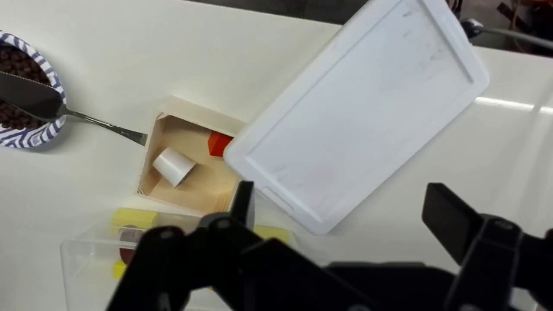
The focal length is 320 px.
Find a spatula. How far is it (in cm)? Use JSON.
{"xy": [34, 97], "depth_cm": 39.6}
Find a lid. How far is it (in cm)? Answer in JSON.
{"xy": [359, 112], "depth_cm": 41.3}
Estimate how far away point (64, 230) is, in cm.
52.9
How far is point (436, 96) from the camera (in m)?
0.42
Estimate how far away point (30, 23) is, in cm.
40.6
